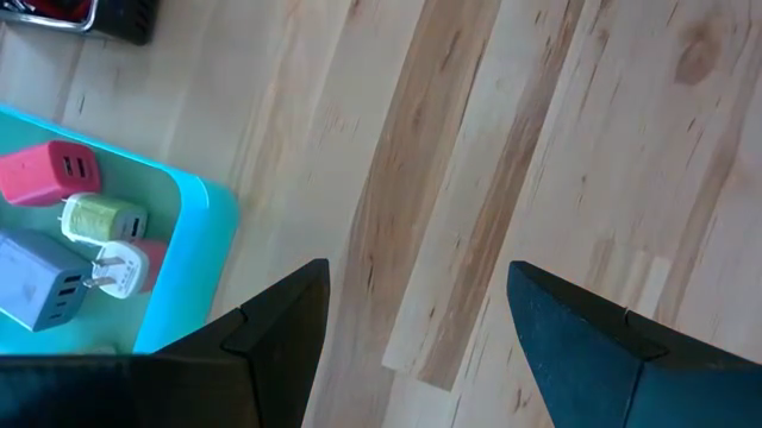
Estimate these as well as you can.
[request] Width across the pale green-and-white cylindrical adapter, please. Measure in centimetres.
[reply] 3.0 centimetres
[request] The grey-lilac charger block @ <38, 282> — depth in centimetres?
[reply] 23.8 centimetres
